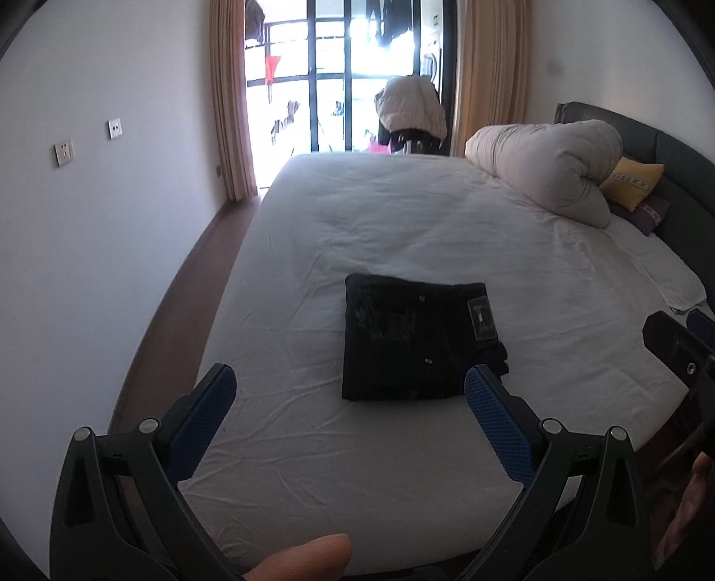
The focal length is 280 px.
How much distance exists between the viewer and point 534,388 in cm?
33.7

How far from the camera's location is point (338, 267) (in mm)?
547

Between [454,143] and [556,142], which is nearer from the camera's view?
[556,142]

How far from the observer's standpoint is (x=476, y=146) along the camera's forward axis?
139.3 cm

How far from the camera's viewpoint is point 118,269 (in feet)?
2.845

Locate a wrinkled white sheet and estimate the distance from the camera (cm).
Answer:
(403, 231), 67.9 cm

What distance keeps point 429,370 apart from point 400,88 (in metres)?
2.211

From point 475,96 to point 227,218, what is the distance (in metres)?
2.431

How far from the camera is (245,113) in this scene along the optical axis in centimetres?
182.0

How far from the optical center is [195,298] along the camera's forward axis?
1397 millimetres

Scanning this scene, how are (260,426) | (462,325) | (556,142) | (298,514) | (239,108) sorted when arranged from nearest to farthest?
(298,514) < (260,426) < (462,325) < (556,142) < (239,108)

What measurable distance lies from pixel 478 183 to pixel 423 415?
1.110 m

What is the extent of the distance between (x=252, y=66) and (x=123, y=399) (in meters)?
2.789

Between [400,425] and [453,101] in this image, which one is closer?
[400,425]

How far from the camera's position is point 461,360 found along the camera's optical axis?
1.207ft

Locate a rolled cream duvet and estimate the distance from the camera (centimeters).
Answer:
(547, 167), 83.5 centimeters

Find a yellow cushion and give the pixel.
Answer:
(633, 181)

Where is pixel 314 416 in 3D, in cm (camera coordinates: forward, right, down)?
(31.7, -5.2, 15.5)

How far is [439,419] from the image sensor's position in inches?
12.41

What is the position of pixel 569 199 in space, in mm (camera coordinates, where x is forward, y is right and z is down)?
(844, 860, -363)
